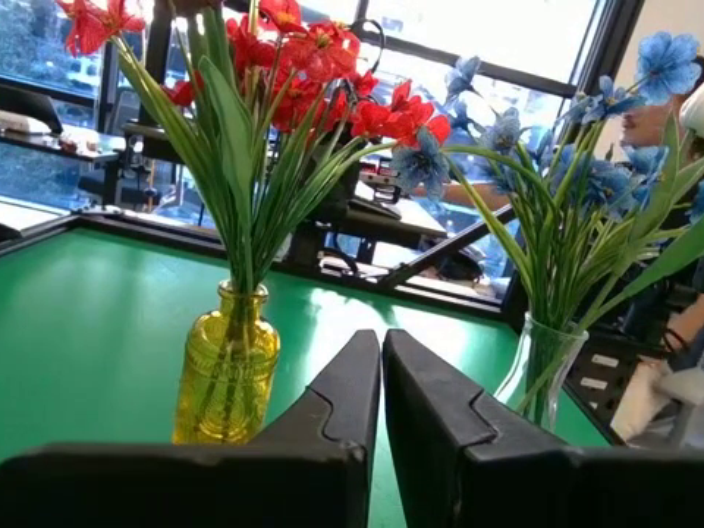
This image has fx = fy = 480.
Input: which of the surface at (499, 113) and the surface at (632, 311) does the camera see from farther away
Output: The surface at (632, 311) is deeper.
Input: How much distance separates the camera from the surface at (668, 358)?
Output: The depth is 36.3 in.
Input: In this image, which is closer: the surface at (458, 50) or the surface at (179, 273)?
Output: The surface at (179, 273) is closer.
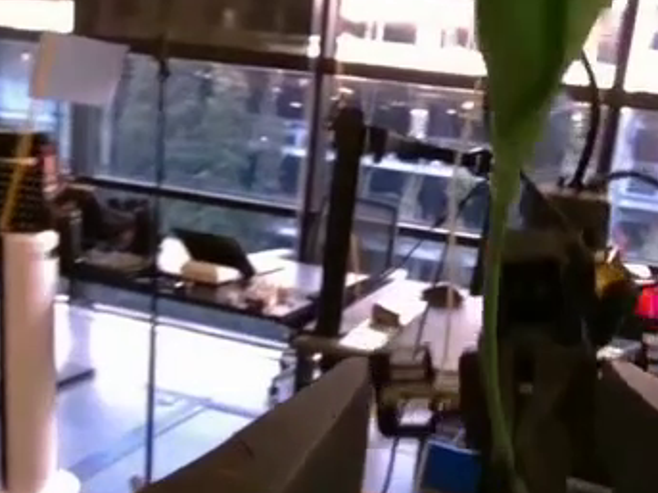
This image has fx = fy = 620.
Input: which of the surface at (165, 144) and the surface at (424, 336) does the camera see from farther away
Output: The surface at (165, 144) is deeper.
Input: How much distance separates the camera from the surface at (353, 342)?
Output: The depth is 43.1 in.
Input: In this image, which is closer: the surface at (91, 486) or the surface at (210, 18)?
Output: The surface at (91, 486) is closer.
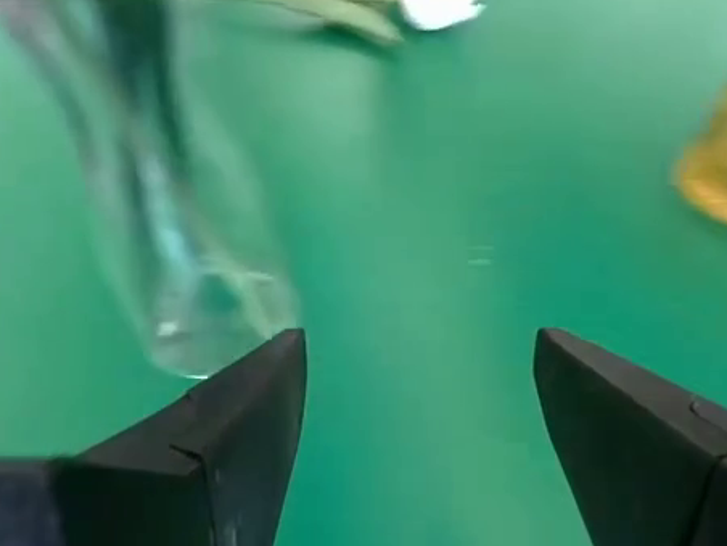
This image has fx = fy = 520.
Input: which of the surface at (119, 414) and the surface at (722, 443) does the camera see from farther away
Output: The surface at (119, 414) is deeper.
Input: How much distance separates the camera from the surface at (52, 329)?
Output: The depth is 8.1 in.
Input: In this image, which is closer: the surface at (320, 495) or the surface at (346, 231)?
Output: The surface at (320, 495) is closer.
